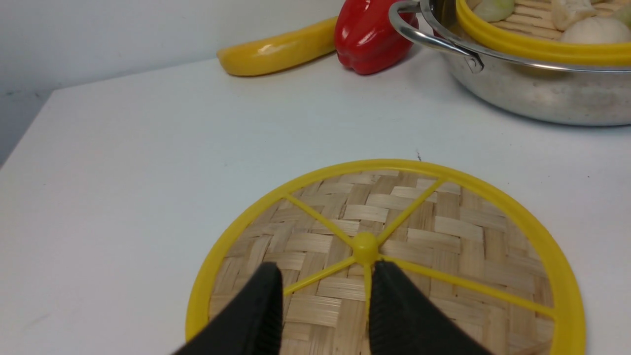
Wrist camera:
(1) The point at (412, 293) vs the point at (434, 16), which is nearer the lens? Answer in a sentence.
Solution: Checking the point at (412, 293) against the point at (434, 16), the one with less depth is the point at (412, 293).
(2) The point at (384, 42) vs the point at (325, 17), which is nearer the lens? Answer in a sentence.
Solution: Checking the point at (384, 42) against the point at (325, 17), the one with less depth is the point at (384, 42).
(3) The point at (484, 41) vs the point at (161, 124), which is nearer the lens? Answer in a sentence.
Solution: Checking the point at (484, 41) against the point at (161, 124), the one with less depth is the point at (484, 41).
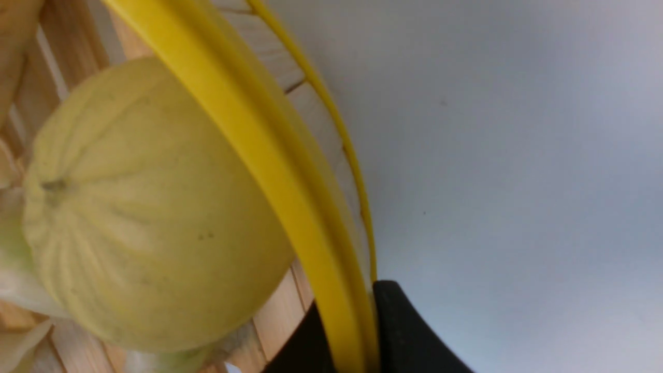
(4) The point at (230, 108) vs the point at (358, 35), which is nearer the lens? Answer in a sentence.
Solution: Checking the point at (230, 108) against the point at (358, 35), the one with less depth is the point at (230, 108).
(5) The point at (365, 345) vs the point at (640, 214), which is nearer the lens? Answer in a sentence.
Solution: Checking the point at (365, 345) against the point at (640, 214), the one with less depth is the point at (365, 345).
